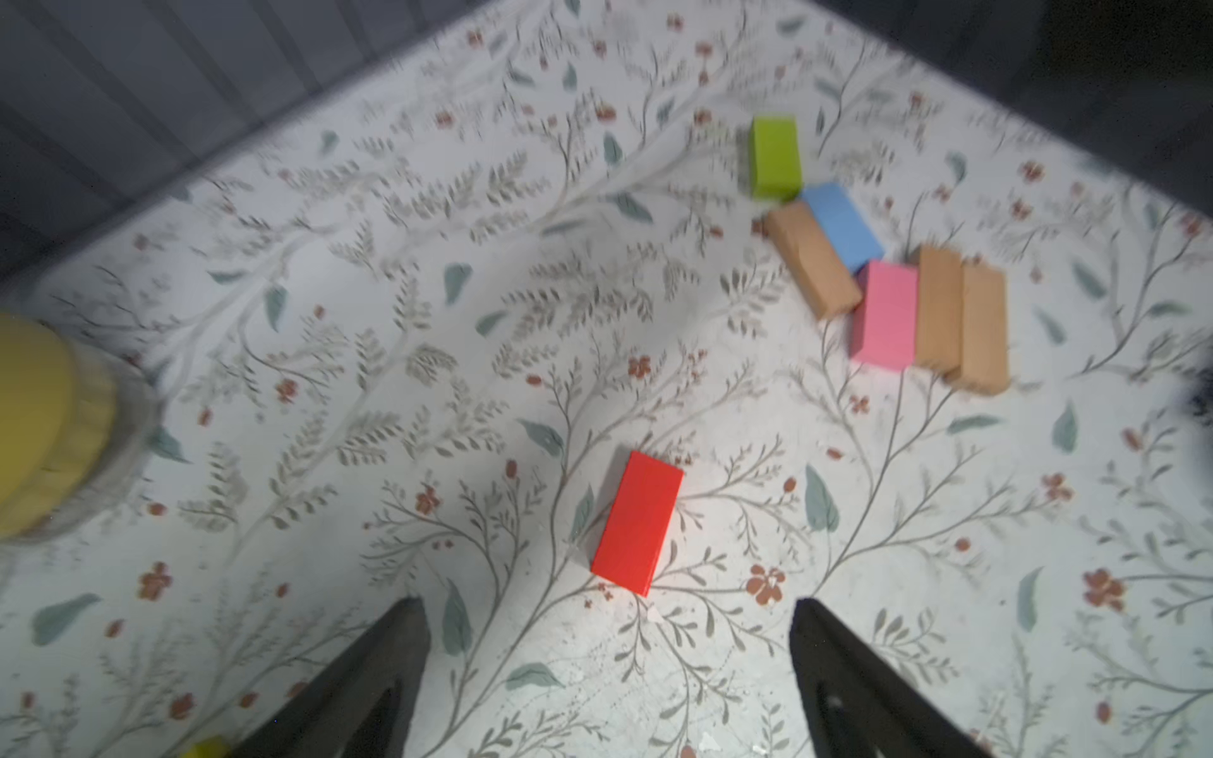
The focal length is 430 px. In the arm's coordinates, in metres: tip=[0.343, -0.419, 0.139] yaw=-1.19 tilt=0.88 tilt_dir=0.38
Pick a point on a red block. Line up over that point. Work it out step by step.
Red block: pixel (636, 521)
Where the gripper would land: (608, 594)
Gap right in the image: about 0.014 m
Gap up in the image: about 0.031 m
Image right, in the arm's axes = (cos(yaw), sin(yaw)) = (cos(-1.19), sin(-1.19)) = (0.372, -0.928)
Image up, in the arm's axes = (-sin(yaw), cos(yaw)) = (0.928, 0.372)
Move = gap right * image right + gap up * image up = 0.014 * (0.372, -0.928) + 0.031 * (0.928, 0.372) = (0.034, -0.001) m
Goal = tip + move = (0.343, -0.419) + (0.034, -0.001) = (0.377, -0.420) m
Distance to move = sqrt(0.034^2 + (-0.001)^2) = 0.034 m
Lined up to begin with (within 0.02 m)? 0.034 >= 0.02, so no
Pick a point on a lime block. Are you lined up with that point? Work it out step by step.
Lime block: pixel (775, 157)
Where the gripper would land: (608, 594)
Gap right in the image: about 0.118 m
Gap up in the image: about 0.253 m
Image right, in the arm's axes = (cos(yaw), sin(yaw)) = (cos(-1.19), sin(-1.19)) = (0.372, -0.928)
Image up, in the arm's axes = (-sin(yaw), cos(yaw)) = (0.928, 0.372)
Move = gap right * image right + gap up * image up = 0.118 * (0.372, -0.928) + 0.253 * (0.928, 0.372) = (0.279, -0.015) m
Goal = tip + move = (0.343, -0.419) + (0.279, -0.015) = (0.622, -0.434) m
Distance to move = sqrt(0.279^2 + (-0.015)^2) = 0.279 m
Lined up (within 0.02 m)? 0.279 >= 0.02, so no
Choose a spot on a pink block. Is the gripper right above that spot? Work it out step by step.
Pink block: pixel (886, 314)
Where the gripper would land: (608, 594)
Gap right in the image: about 0.164 m
Gap up in the image: about 0.137 m
Image right, in the arm's axes = (cos(yaw), sin(yaw)) = (cos(-1.19), sin(-1.19)) = (0.372, -0.928)
Image up, in the arm's axes = (-sin(yaw), cos(yaw)) = (0.928, 0.372)
Move = gap right * image right + gap up * image up = 0.164 * (0.372, -0.928) + 0.137 * (0.928, 0.372) = (0.188, -0.101) m
Goal = tip + move = (0.343, -0.419) + (0.188, -0.101) = (0.531, -0.520) m
Distance to move = sqrt(0.188^2 + (-0.101)^2) = 0.213 m
Lined up (within 0.02 m)? 0.213 >= 0.02, so no
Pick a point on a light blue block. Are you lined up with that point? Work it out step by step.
Light blue block: pixel (841, 226)
Where the gripper would land: (608, 594)
Gap right in the image: about 0.151 m
Gap up in the image: about 0.198 m
Image right, in the arm's axes = (cos(yaw), sin(yaw)) = (cos(-1.19), sin(-1.19)) = (0.372, -0.928)
Image up, in the arm's axes = (-sin(yaw), cos(yaw)) = (0.928, 0.372)
Move = gap right * image right + gap up * image up = 0.151 * (0.372, -0.928) + 0.198 * (0.928, 0.372) = (0.240, -0.066) m
Goal = tip + move = (0.343, -0.419) + (0.240, -0.066) = (0.583, -0.485) m
Distance to move = sqrt(0.240^2 + (-0.066)^2) = 0.249 m
Lined up (within 0.02 m)? 0.249 >= 0.02, so no
